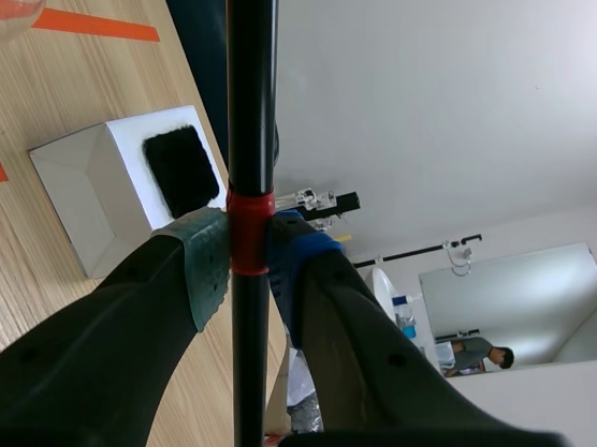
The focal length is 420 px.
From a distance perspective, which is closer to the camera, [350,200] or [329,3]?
[329,3]

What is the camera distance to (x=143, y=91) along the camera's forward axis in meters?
0.49

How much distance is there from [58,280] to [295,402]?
2.08m

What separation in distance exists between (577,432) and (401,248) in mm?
1331

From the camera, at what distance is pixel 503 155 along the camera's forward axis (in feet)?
6.53

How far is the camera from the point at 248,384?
13.8cm

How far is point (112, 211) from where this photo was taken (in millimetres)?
320

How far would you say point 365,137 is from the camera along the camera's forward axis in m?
1.82

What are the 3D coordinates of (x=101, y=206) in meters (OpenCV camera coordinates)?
(-0.152, -0.013, 0.320)

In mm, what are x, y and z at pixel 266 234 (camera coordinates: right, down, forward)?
(-9, 3, 120)

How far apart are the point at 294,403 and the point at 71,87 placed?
2.12 meters

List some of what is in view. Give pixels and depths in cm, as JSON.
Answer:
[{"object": "rod", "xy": [250, 88], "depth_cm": 10.1}]

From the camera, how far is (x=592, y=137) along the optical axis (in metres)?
1.91

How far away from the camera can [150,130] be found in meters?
0.34

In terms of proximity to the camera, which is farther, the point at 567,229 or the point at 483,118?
the point at 567,229

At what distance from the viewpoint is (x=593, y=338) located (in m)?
2.33

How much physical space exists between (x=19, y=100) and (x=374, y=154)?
1.73 meters

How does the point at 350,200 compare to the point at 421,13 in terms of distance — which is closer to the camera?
the point at 421,13
